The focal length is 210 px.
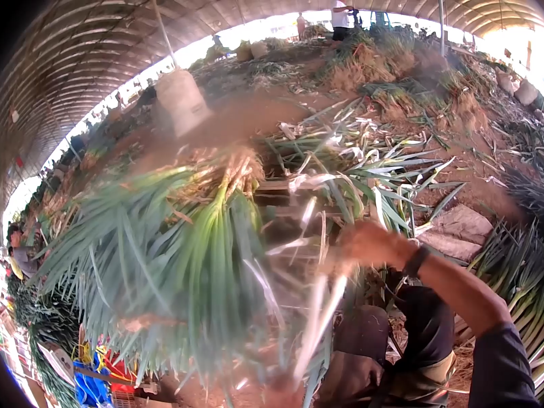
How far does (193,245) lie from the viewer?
1.643ft

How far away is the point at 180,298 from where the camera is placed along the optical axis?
452 mm

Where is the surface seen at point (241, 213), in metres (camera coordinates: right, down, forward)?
(-0.101, 0.032, 0.693)

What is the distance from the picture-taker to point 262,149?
1.474 m

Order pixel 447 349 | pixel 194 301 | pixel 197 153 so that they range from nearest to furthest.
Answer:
pixel 447 349 < pixel 194 301 < pixel 197 153

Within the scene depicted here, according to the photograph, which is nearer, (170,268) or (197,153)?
(170,268)

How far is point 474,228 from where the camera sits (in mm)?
678

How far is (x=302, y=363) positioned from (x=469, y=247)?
93.3 cm

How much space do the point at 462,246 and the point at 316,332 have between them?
85.4 cm

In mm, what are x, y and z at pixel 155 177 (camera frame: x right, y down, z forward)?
(-357, -84, 570)

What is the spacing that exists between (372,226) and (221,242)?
15.52 inches

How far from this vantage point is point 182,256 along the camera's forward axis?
1.590ft

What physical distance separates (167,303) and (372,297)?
54.8 centimetres

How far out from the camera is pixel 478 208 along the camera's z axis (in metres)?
0.749

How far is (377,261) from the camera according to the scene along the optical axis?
0.357 metres

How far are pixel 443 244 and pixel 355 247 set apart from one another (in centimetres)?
71.5

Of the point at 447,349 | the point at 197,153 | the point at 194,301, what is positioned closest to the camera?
the point at 447,349

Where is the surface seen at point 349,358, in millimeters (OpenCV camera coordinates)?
(156, 324, 329)

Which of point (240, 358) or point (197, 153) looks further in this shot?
point (197, 153)

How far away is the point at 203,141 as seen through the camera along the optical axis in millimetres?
1893

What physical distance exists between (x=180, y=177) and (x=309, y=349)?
2.025 ft

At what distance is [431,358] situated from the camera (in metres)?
0.260
